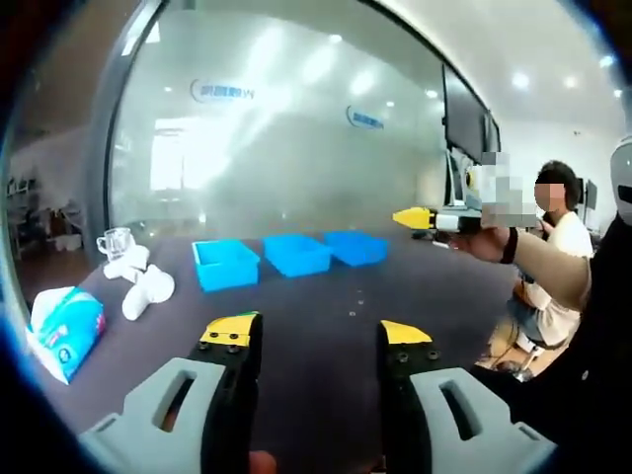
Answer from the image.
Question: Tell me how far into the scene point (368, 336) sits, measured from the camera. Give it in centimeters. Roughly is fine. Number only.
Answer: 24

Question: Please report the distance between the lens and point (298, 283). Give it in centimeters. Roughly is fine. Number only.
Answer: 39

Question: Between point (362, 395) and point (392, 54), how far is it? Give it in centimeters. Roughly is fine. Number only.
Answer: 147

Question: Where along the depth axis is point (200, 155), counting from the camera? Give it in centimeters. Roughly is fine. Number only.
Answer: 57

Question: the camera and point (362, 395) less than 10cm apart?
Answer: no

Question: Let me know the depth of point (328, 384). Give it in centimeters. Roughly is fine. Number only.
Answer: 16

